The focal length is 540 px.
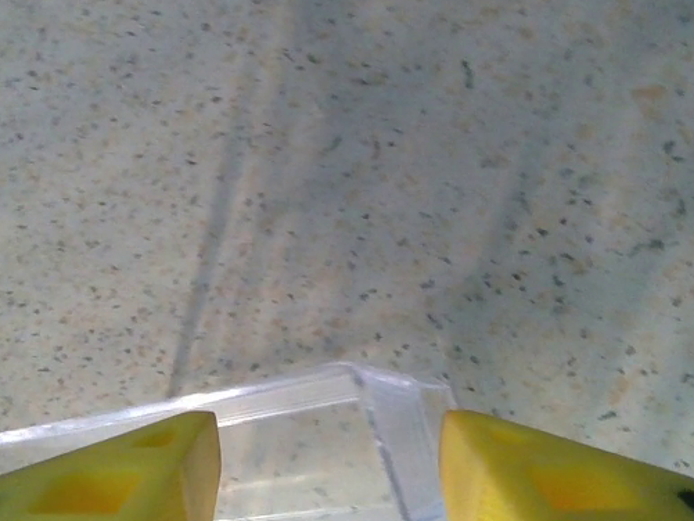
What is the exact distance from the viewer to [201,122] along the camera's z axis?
0.177 metres

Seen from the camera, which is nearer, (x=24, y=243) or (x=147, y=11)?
(x=147, y=11)

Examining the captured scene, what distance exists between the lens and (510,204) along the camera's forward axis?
0.491 ft

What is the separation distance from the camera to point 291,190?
0.169 meters

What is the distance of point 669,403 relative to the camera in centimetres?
14.2

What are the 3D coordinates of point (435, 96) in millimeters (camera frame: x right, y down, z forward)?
(25, -47, 153)

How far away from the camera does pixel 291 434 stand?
17.4 centimetres

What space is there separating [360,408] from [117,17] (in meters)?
0.157

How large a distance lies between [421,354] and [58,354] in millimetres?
138

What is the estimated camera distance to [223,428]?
0.182 metres

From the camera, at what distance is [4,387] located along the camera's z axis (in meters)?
0.211

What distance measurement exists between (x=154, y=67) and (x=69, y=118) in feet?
0.134

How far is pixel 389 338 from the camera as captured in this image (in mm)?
162

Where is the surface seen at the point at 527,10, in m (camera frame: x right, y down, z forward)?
(0.048, -0.067, 0.145)

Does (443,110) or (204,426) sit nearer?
(204,426)

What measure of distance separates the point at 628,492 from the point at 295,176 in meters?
0.125

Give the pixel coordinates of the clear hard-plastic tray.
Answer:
(291, 405)
